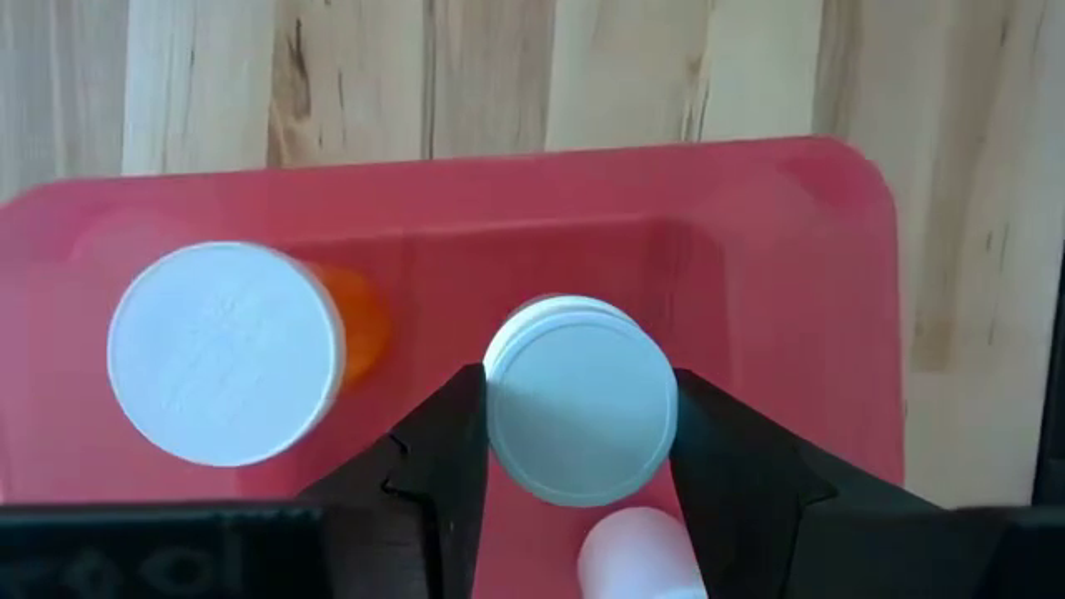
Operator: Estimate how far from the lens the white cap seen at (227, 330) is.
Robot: Approximately 10.6 centimetres.
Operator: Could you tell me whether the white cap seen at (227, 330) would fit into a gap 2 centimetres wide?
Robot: No.
